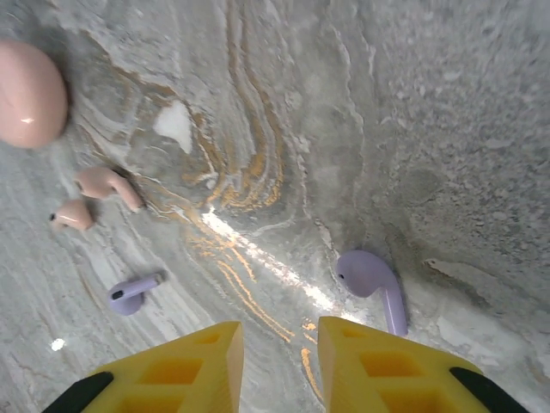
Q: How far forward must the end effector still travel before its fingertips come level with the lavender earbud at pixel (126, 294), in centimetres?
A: 5.4 centimetres.
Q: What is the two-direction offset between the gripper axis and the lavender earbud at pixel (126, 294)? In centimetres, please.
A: Left 7.0 centimetres; down 3.1 centimetres.
